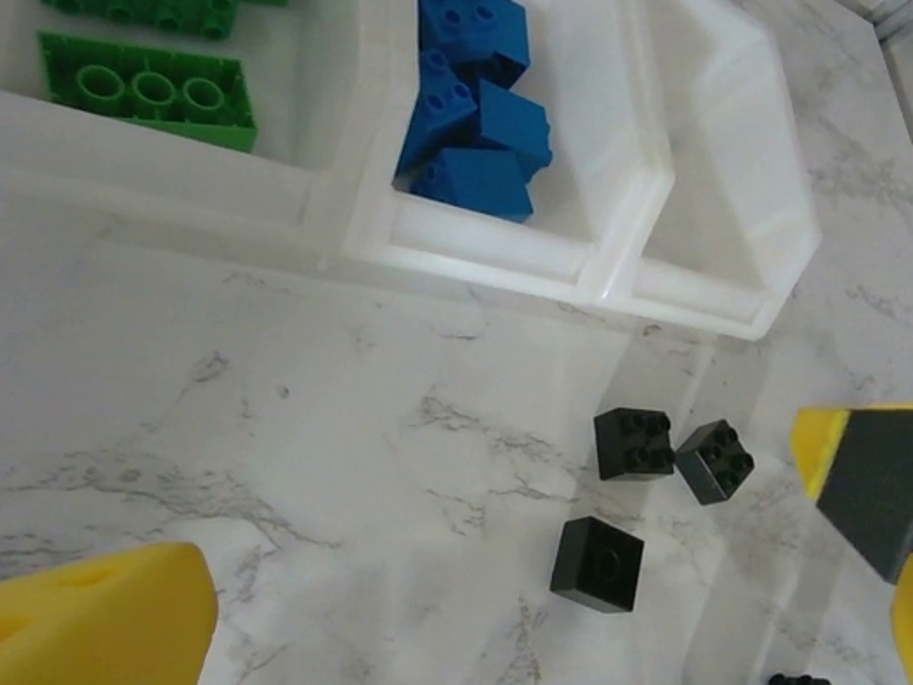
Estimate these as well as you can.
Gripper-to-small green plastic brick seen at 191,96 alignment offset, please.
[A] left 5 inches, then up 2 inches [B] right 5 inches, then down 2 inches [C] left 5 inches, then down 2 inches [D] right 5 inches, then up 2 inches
[A]
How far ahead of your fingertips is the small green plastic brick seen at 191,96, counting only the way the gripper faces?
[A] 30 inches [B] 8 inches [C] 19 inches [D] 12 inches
[B]
